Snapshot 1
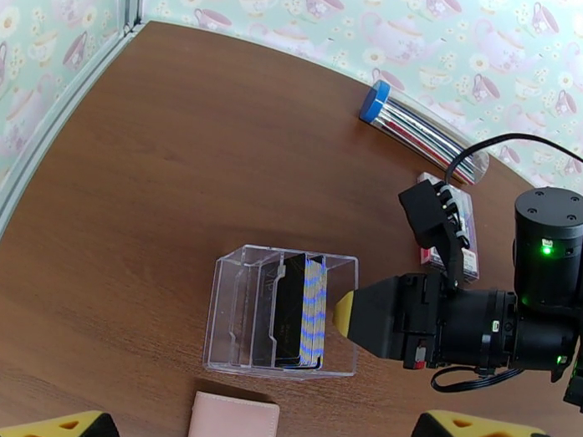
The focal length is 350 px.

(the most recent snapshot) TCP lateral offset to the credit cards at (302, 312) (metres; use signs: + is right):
0.024
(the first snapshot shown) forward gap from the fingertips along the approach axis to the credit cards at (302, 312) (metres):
0.165
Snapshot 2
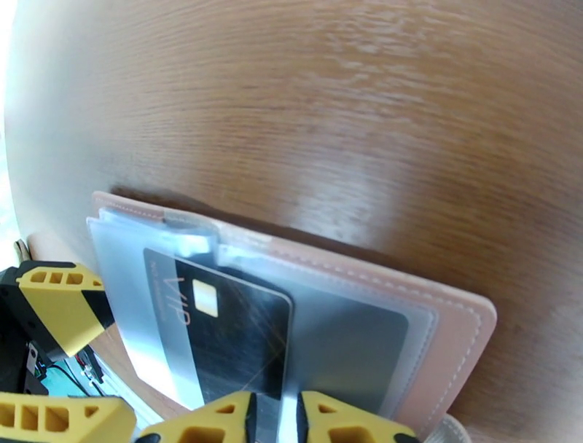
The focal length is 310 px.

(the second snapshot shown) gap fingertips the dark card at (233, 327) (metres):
0.029
